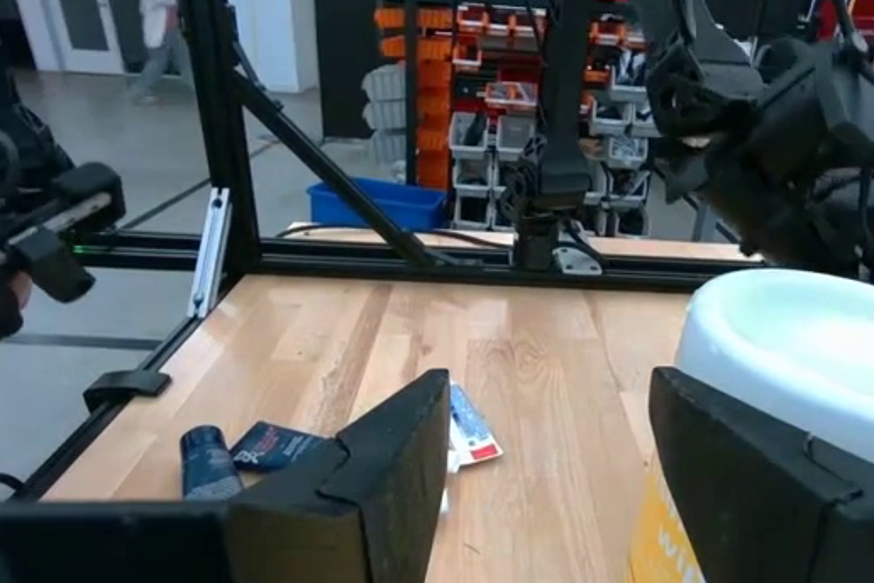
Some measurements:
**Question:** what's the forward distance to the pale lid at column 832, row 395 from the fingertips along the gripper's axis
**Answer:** About 4.5 centimeters

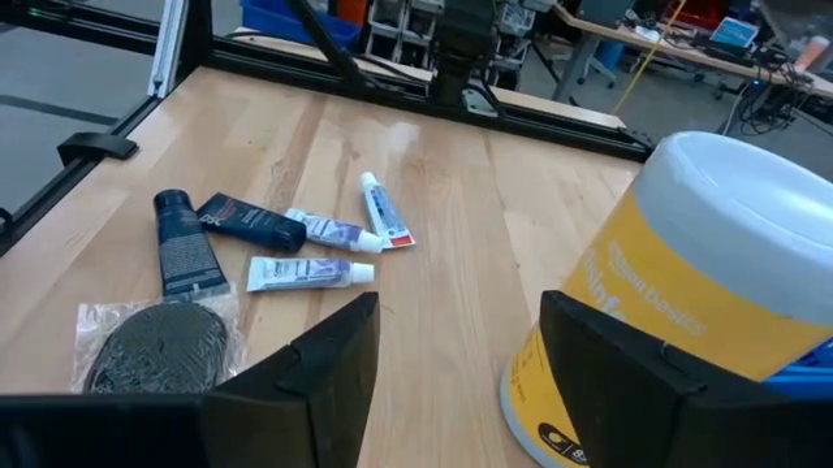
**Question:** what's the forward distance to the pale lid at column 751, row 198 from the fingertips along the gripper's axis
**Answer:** About 7.0 centimeters

